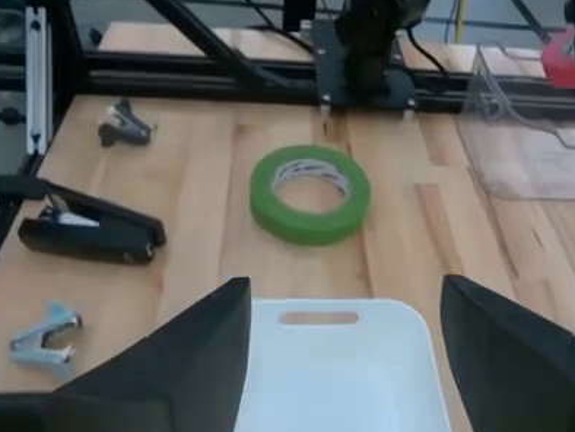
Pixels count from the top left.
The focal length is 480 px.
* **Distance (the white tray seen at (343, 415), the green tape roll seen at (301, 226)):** 16.9 centimeters
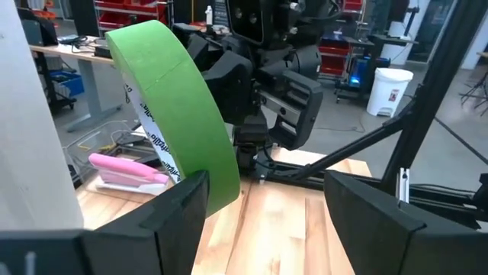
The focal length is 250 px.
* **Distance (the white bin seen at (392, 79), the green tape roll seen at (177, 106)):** 391.8 centimeters
